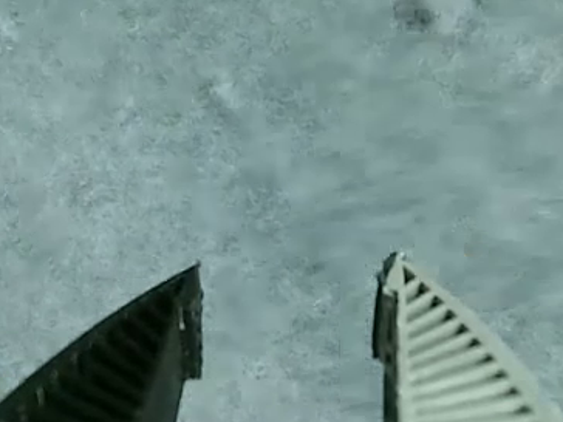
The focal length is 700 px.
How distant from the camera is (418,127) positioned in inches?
8.86

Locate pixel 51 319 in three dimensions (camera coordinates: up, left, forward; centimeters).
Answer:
(-3.8, 8.1, 24.5)

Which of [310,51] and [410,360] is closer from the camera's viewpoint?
[410,360]

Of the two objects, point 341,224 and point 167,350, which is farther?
point 341,224

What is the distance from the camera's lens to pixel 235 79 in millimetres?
230

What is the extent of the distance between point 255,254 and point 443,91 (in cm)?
8.0

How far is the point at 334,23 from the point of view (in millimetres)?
224

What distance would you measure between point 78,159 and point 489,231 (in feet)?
0.46

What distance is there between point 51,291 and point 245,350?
7.1cm

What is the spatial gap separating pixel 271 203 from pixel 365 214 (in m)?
0.03

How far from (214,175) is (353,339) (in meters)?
0.07

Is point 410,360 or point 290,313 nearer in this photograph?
point 410,360

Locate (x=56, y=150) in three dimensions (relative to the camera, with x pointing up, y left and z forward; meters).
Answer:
(0.021, 0.079, 0.240)

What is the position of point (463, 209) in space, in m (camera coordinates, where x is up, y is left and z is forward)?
(0.001, -0.057, 0.226)

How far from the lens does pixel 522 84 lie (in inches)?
8.68

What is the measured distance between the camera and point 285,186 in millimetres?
232

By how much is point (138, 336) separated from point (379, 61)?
14.1 centimetres

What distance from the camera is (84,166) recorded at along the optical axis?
0.24 meters

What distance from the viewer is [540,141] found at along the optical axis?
0.727 ft

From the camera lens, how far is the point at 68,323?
24.4 centimetres

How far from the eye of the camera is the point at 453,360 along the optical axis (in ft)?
0.34
